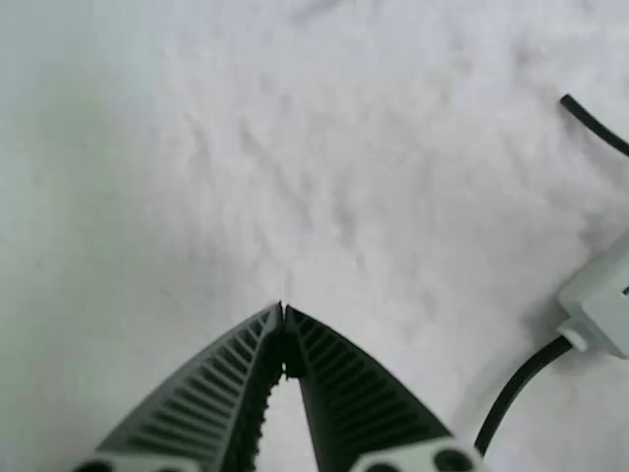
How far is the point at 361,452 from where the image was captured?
80 millimetres

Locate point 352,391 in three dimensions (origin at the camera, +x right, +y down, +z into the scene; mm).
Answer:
(8, 33, 94)

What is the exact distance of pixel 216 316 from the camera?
19.4 cm

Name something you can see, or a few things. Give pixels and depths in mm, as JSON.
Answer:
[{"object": "outlet", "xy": [601, 313], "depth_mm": 157}]

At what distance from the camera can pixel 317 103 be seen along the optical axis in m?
0.191

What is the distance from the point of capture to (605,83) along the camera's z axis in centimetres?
17.1

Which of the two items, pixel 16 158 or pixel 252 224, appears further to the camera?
pixel 16 158

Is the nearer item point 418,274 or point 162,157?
point 418,274

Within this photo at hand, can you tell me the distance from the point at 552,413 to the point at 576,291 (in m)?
0.048

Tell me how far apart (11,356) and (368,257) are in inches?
6.90

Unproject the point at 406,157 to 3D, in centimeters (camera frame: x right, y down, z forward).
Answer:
(3.7, -3.2, 18.3)

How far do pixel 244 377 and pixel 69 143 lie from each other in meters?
0.169

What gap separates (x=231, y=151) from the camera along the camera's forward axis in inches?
7.73

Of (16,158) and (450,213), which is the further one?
(16,158)

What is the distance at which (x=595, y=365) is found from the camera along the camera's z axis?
16.7 centimetres

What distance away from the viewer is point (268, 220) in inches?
7.56

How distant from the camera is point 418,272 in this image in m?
0.180

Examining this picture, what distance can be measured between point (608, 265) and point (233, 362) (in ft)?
0.460
